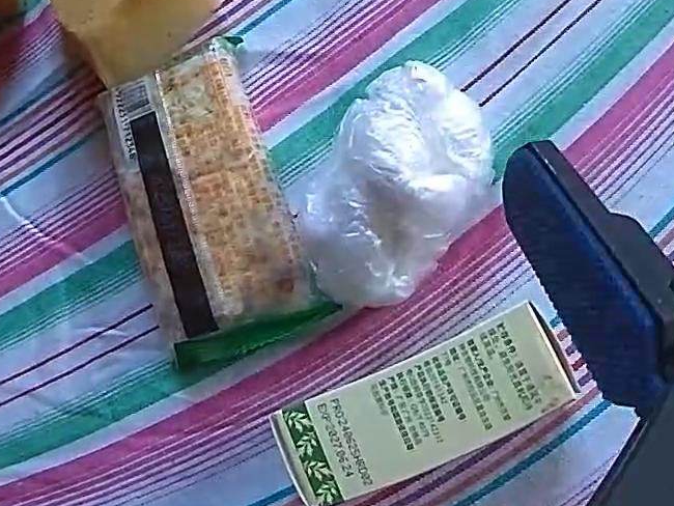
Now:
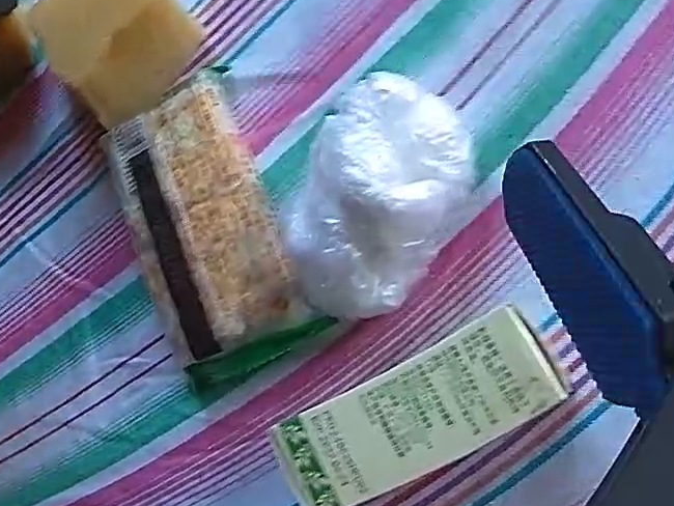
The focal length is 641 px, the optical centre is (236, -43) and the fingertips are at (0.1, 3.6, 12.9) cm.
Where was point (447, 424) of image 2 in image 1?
[460, 418]
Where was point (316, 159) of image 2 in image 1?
[343, 141]
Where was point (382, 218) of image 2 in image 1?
[409, 206]
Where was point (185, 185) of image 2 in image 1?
[190, 154]
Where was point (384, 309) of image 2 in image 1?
[392, 299]
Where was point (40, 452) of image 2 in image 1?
out of view
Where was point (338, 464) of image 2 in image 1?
[343, 453]
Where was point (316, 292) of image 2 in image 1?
[327, 277]
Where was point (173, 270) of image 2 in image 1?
[170, 241]
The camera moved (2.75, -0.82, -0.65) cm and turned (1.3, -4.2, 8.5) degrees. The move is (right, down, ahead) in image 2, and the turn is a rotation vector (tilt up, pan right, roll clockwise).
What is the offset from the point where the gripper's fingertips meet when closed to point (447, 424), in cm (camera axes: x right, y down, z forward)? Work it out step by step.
In image 1: (460, 418)
Lens distortion: too large to triangulate
Depth: about 11.6 cm
Right of the camera: about 5.0 cm
Down from the camera: about 11.1 cm
From the fingertips = (right, down, depth) - fingertips = (5.0, 11.1, 11.6) - (0.1, 3.6, 12.9) = (4.9, 7.5, -1.3) cm
Between the fingers? no
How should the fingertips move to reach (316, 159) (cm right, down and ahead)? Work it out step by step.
In image 1: (343, 141)
Lens distortion: small
Corrected for the turn = (343, 141) rotated by (-1.3, 4.2, -8.5) degrees = (421, 138)
Shift in x = 421 - 316 = 105 px
Pixels from centre = 421 - 236 = 185 px
Depth = (focal length * move right - pixels from centre * move ahead) / shift = (641 * 2.75 - 185 * (-0.65)) / 105 = (1762.75 - (-120.25)) / 105 = 1883 / 105 = 17.9 cm
Right of the camera: about 2.3 cm
Down from the camera: about 5.9 cm
From the fingertips = (right, down, depth) - fingertips = (2.3, 5.9, 17.9) - (0.1, 3.6, 12.9) = (2.2, 2.3, 5.0) cm
Between the fingers? no
